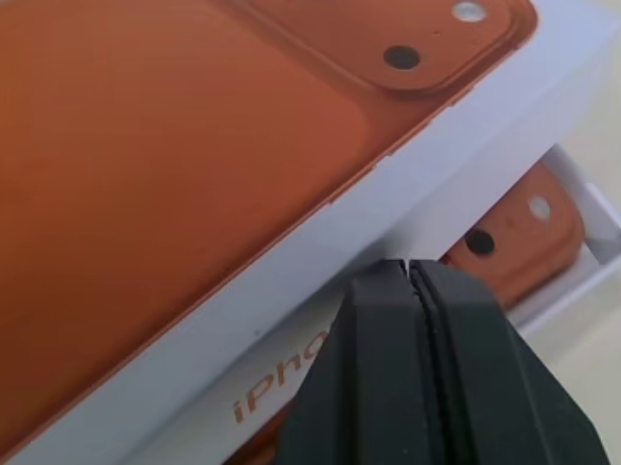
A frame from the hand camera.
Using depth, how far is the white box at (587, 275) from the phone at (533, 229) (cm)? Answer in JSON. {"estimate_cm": 3.0}
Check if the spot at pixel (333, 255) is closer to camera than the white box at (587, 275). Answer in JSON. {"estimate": true}
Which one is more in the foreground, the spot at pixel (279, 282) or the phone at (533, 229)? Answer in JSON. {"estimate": "spot at pixel (279, 282)"}
